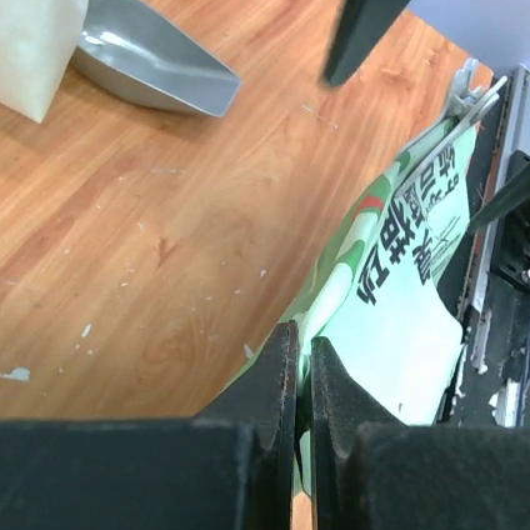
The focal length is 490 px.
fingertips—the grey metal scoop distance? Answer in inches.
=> 13.6
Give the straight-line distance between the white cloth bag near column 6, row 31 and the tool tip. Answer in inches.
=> 8.9
